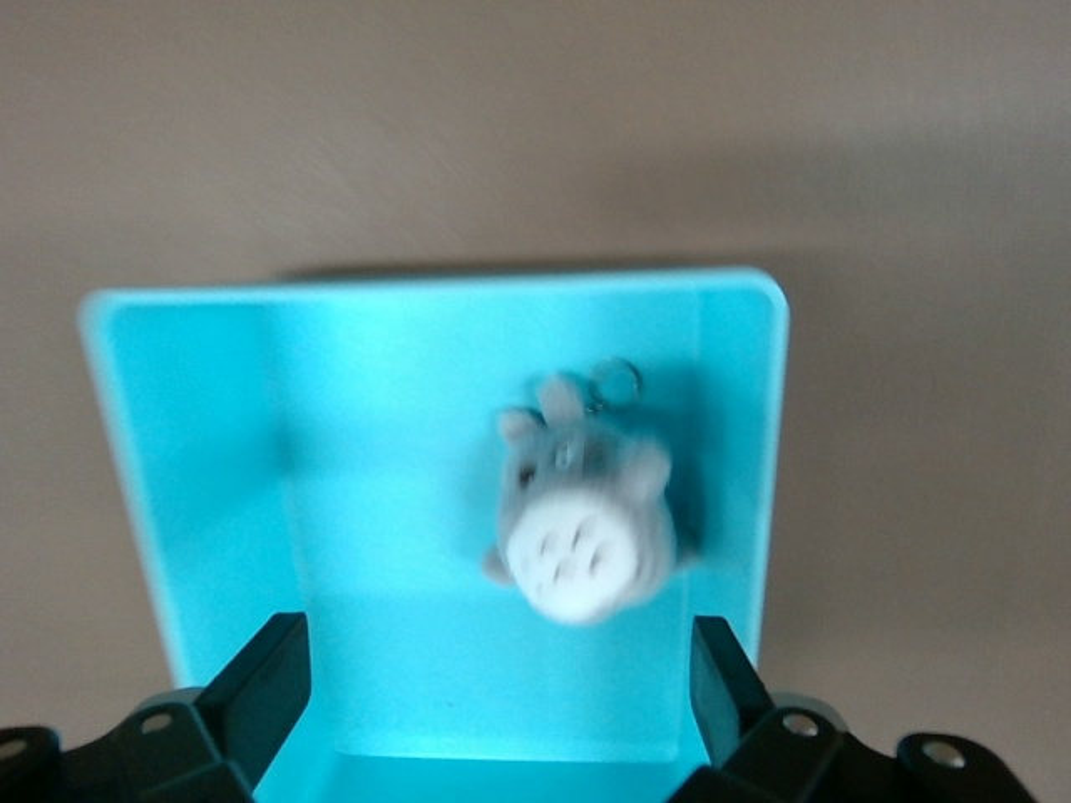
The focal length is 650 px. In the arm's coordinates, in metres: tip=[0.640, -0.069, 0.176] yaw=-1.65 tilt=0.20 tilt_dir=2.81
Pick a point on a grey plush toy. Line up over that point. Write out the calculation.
Grey plush toy: at (586, 522)
Where the gripper would land: (533, 458)
Offset right in the image: about 0.024 m
Offset up in the image: about -0.016 m
Image right, in the arm's axes = (cos(yaw), sin(yaw)) = (cos(-1.65), sin(-1.65)) = (-0.079, -0.997)
Image up, in the arm's axes = (-sin(yaw), cos(yaw)) = (0.997, -0.079)
Move = offset right * image right + offset up * image up = 0.024 * (-0.079, -0.997) + (-0.016) * (0.997, -0.079) = (-0.018, -0.023) m
Goal = tip + move = (0.640, -0.069) + (-0.018, -0.023) = (0.622, -0.092) m
Length of the move = sqrt((-0.018)^2 + (-0.023)^2) = 0.029 m
Lined up before moving (within 0.02 m)? 0.029 >= 0.02, so no
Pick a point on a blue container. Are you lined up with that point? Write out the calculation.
Blue container: at (310, 452)
Where the gripper would land: (533, 458)
Offset right in the image: about -0.122 m
Offset up in the image: about -0.011 m
Image right, in the arm's axes = (cos(yaw), sin(yaw)) = (cos(-1.65), sin(-1.65)) = (-0.079, -0.997)
Image up, in the arm's axes = (-sin(yaw), cos(yaw)) = (0.997, -0.079)
Move = offset right * image right + offset up * image up = -0.122 * (-0.079, -0.997) + (-0.011) * (0.997, -0.079) = (-0.001, 0.123) m
Goal = tip + move = (0.640, -0.069) + (-0.001, 0.123) = (0.639, 0.054) m
Length of the move = sqrt((-0.001)^2 + 0.123^2) = 0.123 m
Lined up (within 0.02 m)? 0.123 >= 0.02, so no
